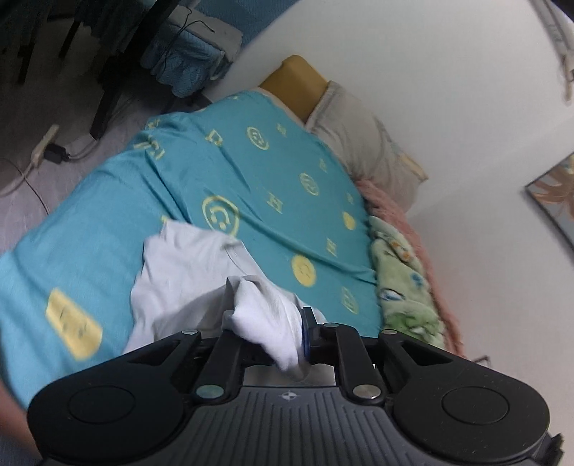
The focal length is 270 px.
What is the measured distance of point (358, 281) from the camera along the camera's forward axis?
750 mm

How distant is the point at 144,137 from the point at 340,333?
19.42 inches

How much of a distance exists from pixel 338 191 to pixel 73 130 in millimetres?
994

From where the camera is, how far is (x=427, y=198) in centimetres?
138.9

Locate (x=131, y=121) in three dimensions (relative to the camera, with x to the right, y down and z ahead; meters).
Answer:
(-0.640, -0.519, 0.854)

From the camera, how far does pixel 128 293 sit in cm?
26.2

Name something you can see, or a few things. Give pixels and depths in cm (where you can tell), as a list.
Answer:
- teal bed sheet (273, 172): 63.9 cm
- floor power strip (43, 147)
- mustard cushion (294, 82): 97.7 cm
- white garment (187, 280)
- beige pillow (362, 140): 104.0 cm

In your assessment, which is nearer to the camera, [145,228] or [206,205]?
[145,228]

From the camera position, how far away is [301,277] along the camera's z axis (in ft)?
1.71

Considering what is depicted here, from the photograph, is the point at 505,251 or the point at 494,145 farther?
the point at 494,145

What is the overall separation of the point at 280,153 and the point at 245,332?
69.5cm

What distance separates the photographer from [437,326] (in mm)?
702

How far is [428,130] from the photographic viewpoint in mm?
1139

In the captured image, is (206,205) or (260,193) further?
(260,193)

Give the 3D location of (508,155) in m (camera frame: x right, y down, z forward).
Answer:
(1.263, -0.548, 1.085)

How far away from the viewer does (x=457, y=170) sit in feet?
4.07

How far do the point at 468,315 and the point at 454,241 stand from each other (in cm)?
42.3

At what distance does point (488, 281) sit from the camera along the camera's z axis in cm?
87.9
